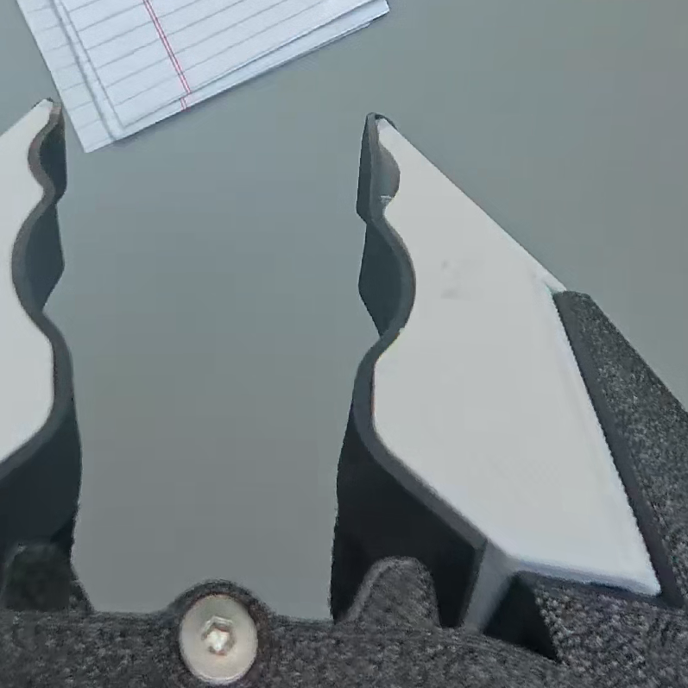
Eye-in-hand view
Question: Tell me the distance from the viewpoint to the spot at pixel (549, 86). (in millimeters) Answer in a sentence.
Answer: Relative to the camera, the spot at pixel (549, 86) sits at a depth of 326 mm.

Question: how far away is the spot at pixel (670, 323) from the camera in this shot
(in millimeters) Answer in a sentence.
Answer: The spot at pixel (670, 323) appears at a camera distance of 400 mm.

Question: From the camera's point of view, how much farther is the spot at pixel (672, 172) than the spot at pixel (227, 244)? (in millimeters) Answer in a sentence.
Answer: Relative to the spot at pixel (227, 244), the spot at pixel (672, 172) is further back by 152 mm.

